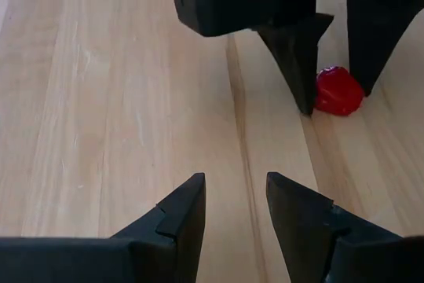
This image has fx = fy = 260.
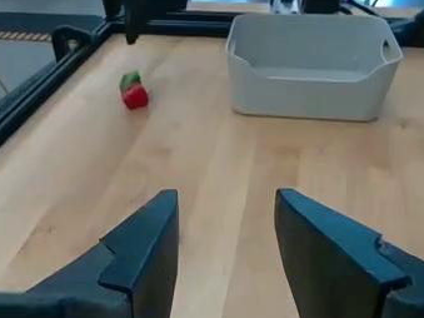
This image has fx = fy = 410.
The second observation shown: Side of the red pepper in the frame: left.
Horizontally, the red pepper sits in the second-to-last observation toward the right.
